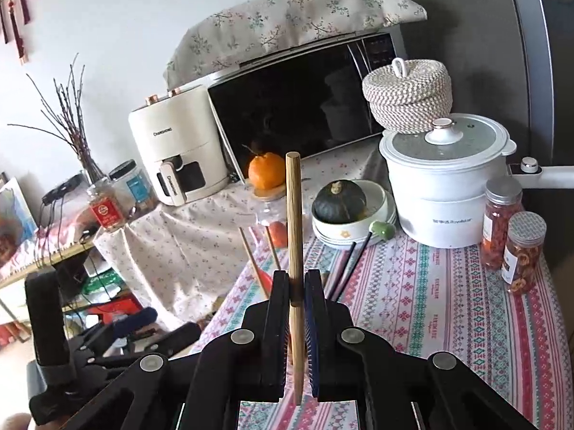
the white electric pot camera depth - 15.1 inches
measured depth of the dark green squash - 21.3 inches
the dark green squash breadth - 3.9 inches
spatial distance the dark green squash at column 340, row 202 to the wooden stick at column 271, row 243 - 7.2 inches
